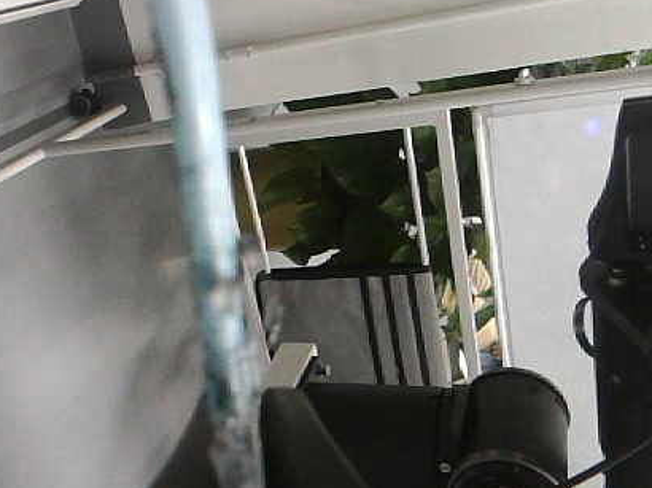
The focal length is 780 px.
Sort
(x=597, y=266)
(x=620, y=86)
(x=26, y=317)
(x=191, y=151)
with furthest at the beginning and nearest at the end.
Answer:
(x=26, y=317) → (x=620, y=86) → (x=597, y=266) → (x=191, y=151)

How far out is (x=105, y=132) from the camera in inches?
55.06

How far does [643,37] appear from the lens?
1256 mm

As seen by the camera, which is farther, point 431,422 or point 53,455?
point 53,455

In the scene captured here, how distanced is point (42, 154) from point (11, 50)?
0.688 ft

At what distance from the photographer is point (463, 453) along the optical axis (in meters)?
0.42

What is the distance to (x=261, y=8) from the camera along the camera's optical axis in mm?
1364

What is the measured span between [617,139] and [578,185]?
744 millimetres

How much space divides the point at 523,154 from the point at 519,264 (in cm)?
16.0

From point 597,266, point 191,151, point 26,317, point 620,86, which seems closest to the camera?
point 191,151

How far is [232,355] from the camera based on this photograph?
9.1cm

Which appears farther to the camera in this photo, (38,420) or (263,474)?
(38,420)

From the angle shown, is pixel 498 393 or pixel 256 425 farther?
pixel 498 393

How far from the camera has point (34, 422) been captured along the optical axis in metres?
1.35

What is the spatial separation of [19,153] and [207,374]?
4.092ft

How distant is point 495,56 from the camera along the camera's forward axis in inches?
51.74

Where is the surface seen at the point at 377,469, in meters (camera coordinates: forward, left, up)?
(0.440, -0.028, -0.125)

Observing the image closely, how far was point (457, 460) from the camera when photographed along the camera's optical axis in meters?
0.43

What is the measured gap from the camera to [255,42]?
139.4cm

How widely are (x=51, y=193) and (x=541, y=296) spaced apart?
2.827 feet

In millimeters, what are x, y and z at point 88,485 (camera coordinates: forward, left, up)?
(1495, 463, -472)

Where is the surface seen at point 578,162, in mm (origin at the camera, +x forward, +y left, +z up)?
(1092, -335, 109)

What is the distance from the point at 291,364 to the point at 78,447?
1.13 meters
